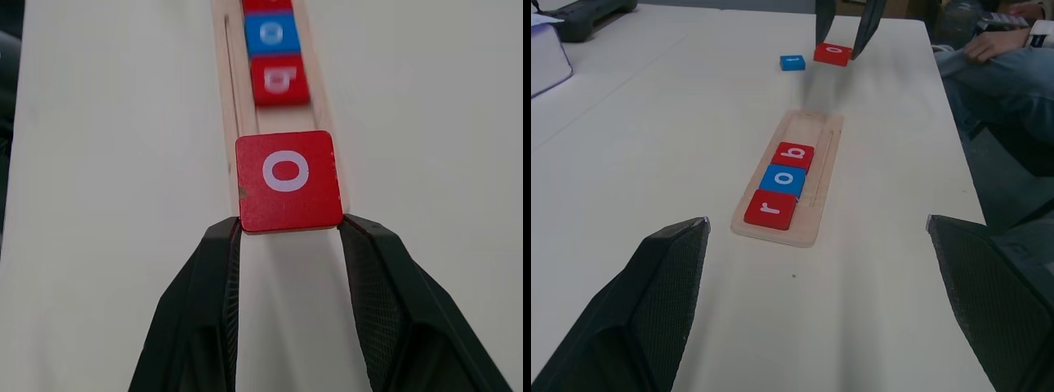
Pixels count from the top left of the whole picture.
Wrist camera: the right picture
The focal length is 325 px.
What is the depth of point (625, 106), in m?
0.350
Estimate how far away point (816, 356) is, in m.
0.168
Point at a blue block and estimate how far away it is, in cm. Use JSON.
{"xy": [794, 62], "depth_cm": 41.9}
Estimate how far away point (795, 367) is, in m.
0.163
